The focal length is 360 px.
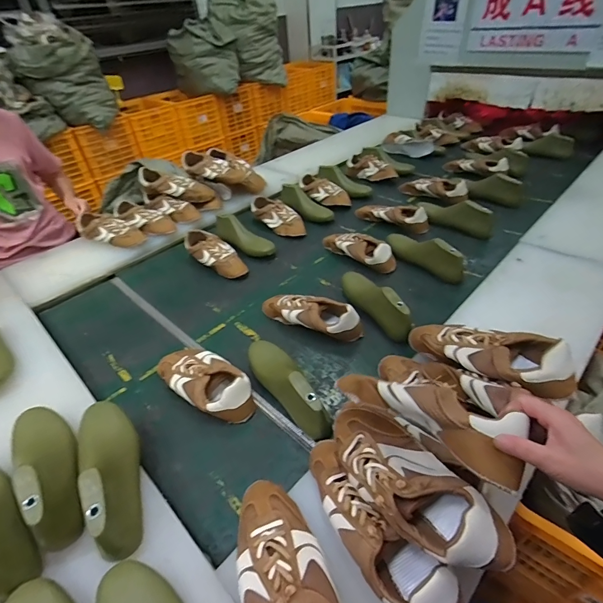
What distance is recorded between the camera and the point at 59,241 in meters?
1.33

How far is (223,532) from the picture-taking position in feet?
1.73

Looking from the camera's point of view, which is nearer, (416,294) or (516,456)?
(516,456)

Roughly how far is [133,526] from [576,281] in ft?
3.28

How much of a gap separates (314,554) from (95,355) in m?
0.65

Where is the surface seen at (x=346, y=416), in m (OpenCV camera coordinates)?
(0.066, 0.170, 0.531)

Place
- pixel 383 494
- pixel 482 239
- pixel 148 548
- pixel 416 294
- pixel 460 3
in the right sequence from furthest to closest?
pixel 460 3 > pixel 482 239 > pixel 416 294 > pixel 148 548 > pixel 383 494

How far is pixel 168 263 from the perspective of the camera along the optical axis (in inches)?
43.24

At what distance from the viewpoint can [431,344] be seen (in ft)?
1.98

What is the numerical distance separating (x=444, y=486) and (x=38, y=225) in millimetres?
1484

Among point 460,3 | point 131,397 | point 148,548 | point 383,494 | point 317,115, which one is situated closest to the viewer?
point 383,494

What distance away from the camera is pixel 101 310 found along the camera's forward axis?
0.95 metres

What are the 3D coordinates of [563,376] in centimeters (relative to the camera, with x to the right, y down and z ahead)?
(35.5, 10.1, 48.9)

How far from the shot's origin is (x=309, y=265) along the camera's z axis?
3.468 ft

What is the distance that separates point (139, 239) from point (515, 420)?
1.08 meters

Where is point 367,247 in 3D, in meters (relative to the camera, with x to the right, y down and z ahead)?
(0.185, -0.153, 1.015)

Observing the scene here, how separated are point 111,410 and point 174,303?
1.215 feet

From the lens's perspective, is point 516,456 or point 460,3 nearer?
point 516,456

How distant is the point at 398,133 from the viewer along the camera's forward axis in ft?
5.52

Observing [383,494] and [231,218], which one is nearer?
[383,494]

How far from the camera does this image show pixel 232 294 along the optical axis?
0.96m

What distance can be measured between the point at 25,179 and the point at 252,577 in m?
1.43

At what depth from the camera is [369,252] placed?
101.6cm
